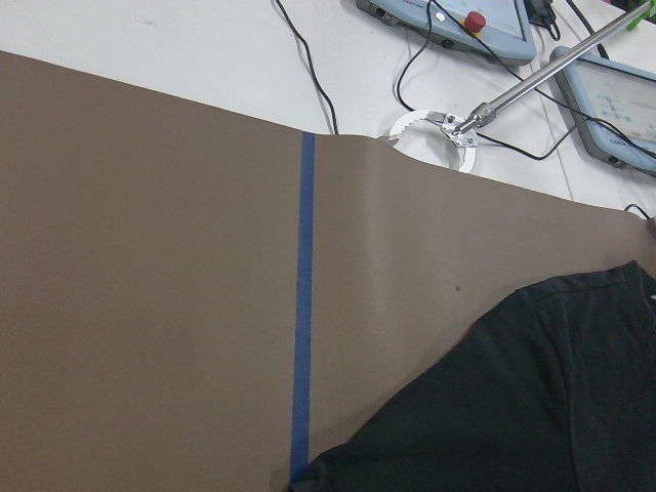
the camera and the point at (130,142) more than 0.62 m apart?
No
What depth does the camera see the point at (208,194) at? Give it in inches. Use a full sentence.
The point at (208,194) appears at a camera distance of 12.4 in.
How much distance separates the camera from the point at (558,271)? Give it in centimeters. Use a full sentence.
The point at (558,271) sits 40.5 cm from the camera.
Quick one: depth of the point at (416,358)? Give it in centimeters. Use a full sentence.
The z-distance from the camera to the point at (416,358) is 31.6 cm.
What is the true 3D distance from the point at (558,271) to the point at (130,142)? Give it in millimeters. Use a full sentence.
The segment joining the point at (558,271) and the point at (130,142) has a length of 349 mm.
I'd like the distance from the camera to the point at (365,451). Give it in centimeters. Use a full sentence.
From where the picture was taken, the point at (365,451) is about 26.5 cm away.
